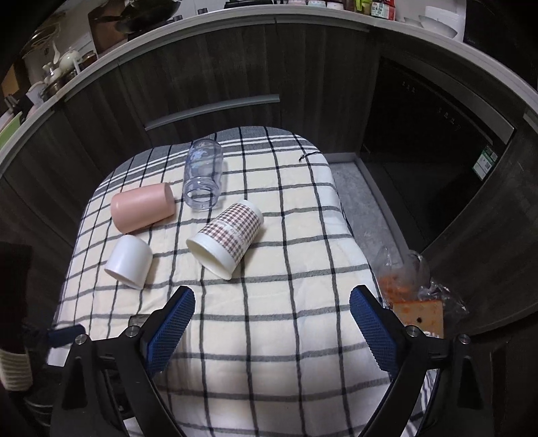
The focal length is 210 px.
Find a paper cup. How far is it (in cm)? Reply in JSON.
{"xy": [219, 246], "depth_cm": 22.8}
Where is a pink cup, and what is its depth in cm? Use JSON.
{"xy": [137, 208], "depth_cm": 28.2}
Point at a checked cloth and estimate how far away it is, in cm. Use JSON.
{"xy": [271, 355], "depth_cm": 21.5}
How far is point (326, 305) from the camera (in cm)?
24.3
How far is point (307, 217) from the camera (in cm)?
31.7
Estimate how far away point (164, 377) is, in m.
0.194
